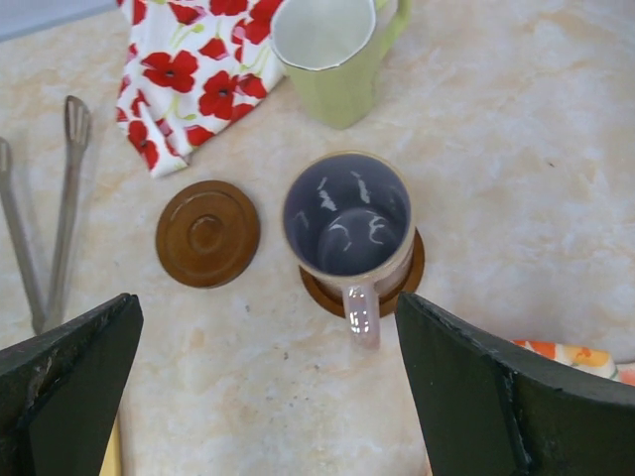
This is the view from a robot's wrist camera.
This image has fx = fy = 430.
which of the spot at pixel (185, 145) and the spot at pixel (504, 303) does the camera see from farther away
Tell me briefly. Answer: The spot at pixel (185, 145).
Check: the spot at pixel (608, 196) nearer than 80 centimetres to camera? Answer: Yep.
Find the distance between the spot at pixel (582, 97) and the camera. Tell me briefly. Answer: I'd estimate 39.4 centimetres.
